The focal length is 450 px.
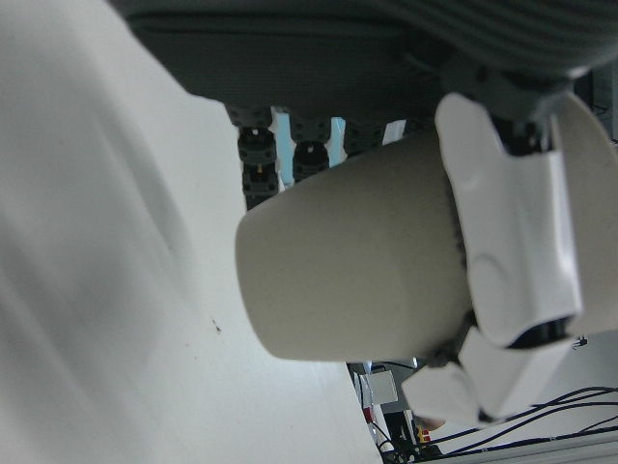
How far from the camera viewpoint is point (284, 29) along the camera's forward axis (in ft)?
0.249

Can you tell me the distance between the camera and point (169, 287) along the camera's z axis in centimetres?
23.4

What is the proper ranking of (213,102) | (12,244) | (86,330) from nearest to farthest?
(12,244) → (86,330) → (213,102)

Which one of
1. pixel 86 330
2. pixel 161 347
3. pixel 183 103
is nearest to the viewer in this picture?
pixel 86 330

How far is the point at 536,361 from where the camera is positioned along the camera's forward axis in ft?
0.266

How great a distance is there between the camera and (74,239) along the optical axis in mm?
174

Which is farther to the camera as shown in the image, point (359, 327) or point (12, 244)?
point (12, 244)

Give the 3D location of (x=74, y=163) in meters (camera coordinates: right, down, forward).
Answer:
(-0.098, -0.027, 0.185)

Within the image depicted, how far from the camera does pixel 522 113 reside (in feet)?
0.232

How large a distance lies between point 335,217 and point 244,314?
23.2cm

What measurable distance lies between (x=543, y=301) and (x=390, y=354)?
47 mm

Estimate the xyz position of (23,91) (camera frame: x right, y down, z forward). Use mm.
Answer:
(-107, -52, 166)

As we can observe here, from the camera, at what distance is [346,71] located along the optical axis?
8.5cm

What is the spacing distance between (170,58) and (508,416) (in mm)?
99

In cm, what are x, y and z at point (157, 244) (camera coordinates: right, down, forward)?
(-8.0, 0.7, 23.3)

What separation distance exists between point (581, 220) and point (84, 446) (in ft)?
0.541

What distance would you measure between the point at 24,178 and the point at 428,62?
144mm

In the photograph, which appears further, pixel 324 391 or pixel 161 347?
pixel 324 391

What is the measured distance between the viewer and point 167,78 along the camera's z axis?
29.8 centimetres

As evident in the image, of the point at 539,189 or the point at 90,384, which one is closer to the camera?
the point at 539,189

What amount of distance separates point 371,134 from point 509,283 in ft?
0.271

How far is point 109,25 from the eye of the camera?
24.0cm

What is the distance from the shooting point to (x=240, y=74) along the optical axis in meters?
0.087
